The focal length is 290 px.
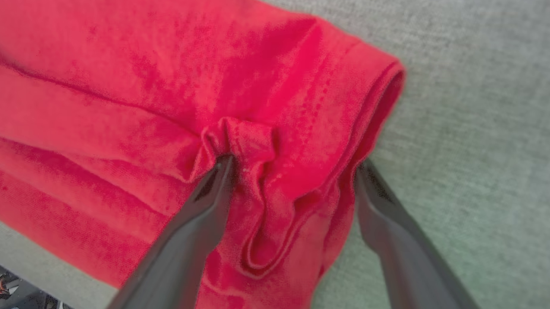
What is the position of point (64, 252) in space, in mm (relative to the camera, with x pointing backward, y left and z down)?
(-140, 99, 46)

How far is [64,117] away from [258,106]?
0.254 feet

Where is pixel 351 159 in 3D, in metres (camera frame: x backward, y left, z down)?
(-0.095, -0.025, 0.002)

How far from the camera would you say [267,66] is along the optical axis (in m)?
0.095

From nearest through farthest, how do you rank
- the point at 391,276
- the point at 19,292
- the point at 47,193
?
the point at 391,276
the point at 47,193
the point at 19,292

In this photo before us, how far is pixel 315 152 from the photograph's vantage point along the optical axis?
93 millimetres

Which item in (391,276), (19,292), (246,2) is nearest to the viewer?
(391,276)

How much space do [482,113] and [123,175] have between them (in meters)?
0.129

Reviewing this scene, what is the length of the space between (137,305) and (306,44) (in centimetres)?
8.1

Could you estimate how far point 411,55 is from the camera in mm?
86

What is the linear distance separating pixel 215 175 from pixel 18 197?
0.391ft

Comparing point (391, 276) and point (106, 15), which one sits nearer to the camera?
point (391, 276)

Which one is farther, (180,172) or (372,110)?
(180,172)

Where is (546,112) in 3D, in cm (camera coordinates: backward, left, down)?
(-7.9, -8.0, -1.2)

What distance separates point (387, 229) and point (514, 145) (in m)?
0.049

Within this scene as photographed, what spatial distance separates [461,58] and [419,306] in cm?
7.0

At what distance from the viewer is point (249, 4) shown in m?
0.092

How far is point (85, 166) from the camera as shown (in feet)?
0.407

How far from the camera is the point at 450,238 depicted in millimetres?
92

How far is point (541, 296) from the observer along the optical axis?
8.8cm

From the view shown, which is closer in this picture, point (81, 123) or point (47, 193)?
point (81, 123)

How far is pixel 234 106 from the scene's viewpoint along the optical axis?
0.328ft

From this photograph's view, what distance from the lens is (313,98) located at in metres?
0.091
